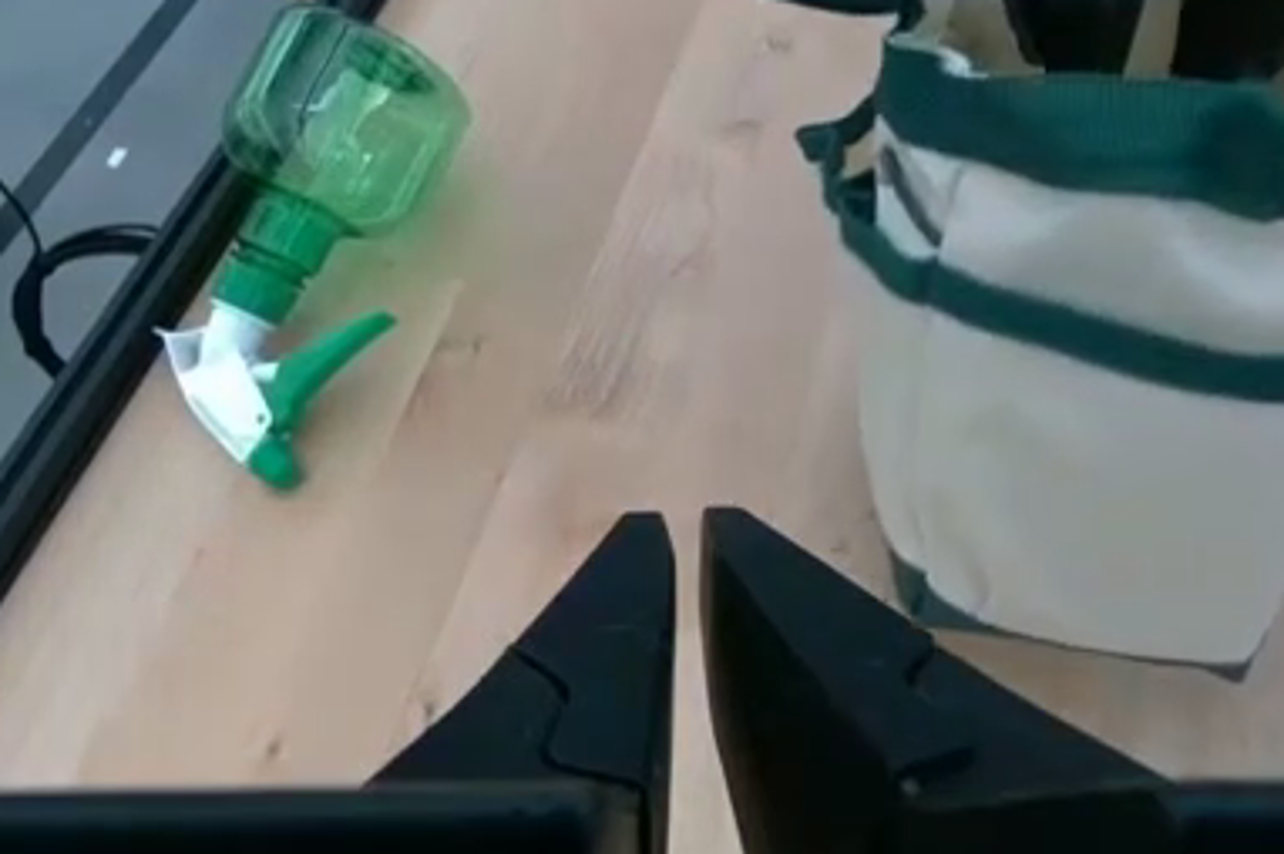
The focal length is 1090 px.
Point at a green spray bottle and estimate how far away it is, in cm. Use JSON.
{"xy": [347, 115], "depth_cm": 40.9}
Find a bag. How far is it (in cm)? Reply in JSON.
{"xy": [1161, 250], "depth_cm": 18.6}
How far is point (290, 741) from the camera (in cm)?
34.2
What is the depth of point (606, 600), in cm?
8.3
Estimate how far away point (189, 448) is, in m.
0.411
